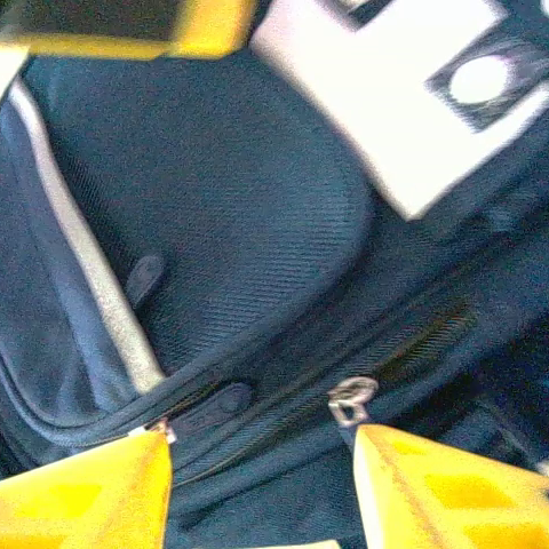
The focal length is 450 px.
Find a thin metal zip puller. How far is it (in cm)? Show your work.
Position in the image: (353, 394)
Edge pixels: (341, 432), (357, 376)
Apparent span = √((357 − 341)² + (432 − 376)²) = 58 px
Actual span ≈ 1.9 cm
Distance = focal length × actual span ÷ apparent span = 450 × 1.9 ÷ 58 = 14.7 cm
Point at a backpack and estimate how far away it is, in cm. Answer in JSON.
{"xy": [160, 243], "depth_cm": 17.1}
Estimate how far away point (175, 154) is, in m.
0.181
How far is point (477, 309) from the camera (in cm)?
13.9
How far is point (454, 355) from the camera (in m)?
0.139
